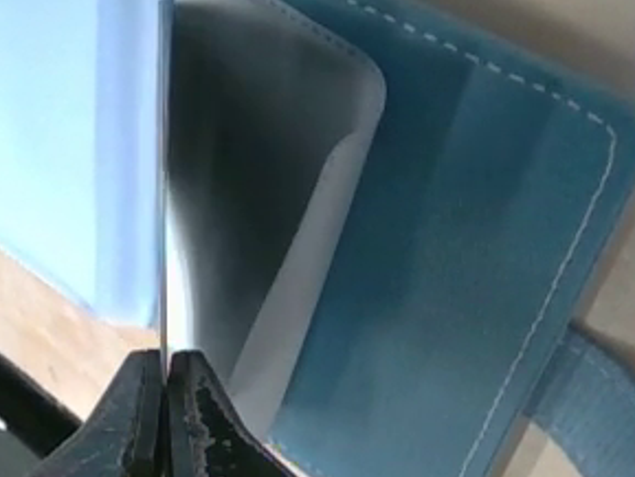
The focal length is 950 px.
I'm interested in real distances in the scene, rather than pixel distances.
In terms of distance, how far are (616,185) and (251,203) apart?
2.27 inches

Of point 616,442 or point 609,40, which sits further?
point 616,442

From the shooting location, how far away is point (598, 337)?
144mm

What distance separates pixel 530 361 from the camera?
0.480 feet

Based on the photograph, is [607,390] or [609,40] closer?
[609,40]

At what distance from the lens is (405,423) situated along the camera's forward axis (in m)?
0.169

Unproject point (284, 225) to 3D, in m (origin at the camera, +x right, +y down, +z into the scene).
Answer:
(-0.006, -0.002, 0.153)

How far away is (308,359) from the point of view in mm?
177

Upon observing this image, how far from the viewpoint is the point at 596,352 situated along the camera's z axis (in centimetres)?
14.3

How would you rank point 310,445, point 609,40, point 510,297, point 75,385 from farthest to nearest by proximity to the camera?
point 75,385 > point 310,445 > point 510,297 > point 609,40

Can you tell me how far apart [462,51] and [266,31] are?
1.17 inches

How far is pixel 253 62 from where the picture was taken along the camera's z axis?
0.474ft

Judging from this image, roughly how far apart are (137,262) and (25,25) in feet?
0.166

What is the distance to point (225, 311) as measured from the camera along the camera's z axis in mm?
171

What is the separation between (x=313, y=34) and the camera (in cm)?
13.6

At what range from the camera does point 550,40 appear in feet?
0.408

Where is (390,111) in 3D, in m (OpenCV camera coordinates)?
(0.010, -0.018, 0.138)

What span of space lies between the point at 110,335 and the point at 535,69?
14.4 centimetres

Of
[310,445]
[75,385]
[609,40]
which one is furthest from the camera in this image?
[75,385]

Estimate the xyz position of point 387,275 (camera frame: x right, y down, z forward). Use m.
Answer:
(0.011, 0.006, 0.154)

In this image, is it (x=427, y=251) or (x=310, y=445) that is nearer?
(x=427, y=251)
